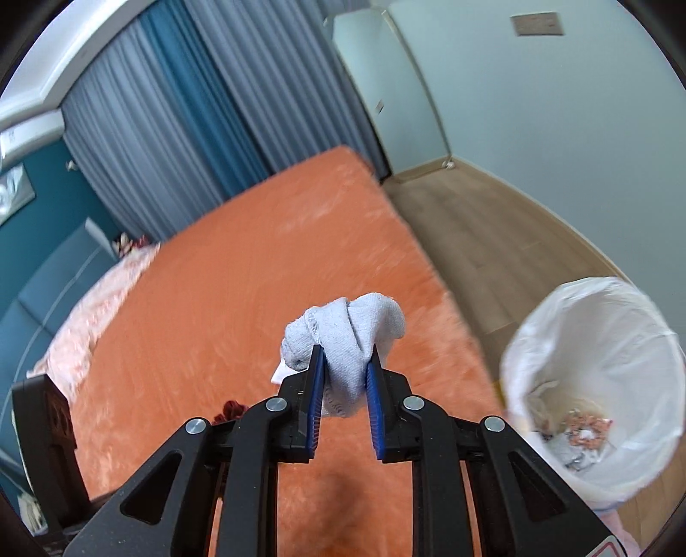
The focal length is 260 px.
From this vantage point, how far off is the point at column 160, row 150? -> Around 150.3 centimeters.
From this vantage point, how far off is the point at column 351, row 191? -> Around 74.3 centimeters.
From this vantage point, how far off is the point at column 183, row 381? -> Around 44.4 centimeters.
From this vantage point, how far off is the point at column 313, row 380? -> Around 9.2 centimeters.
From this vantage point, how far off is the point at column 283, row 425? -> Around 7.3 centimeters.
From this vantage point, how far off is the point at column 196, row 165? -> Around 165.0 centimeters.
